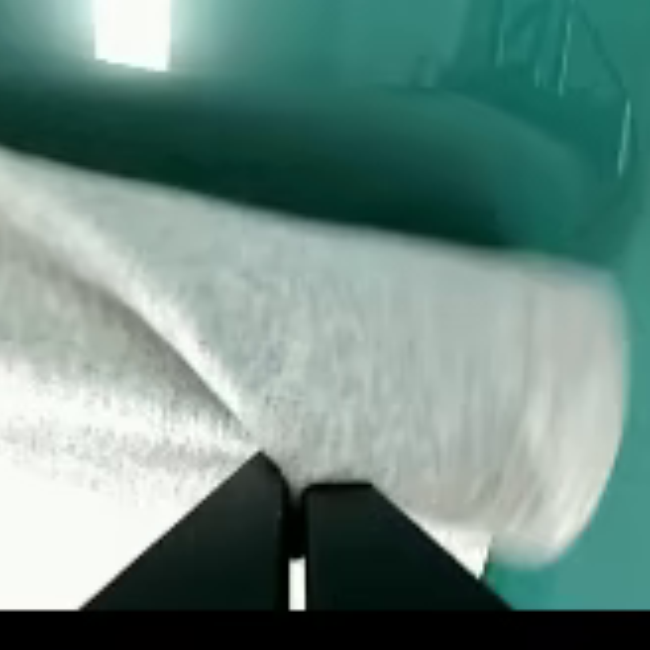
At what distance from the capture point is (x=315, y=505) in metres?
0.134

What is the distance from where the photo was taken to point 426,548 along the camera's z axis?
11.9 cm

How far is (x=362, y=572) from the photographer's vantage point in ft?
0.367

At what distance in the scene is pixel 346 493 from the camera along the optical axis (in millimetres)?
138

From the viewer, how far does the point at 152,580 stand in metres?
0.109

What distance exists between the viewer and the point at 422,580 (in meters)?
0.110

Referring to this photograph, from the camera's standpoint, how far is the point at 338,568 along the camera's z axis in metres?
0.114

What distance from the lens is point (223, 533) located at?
0.402 feet

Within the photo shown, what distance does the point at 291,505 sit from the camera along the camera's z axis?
148 mm
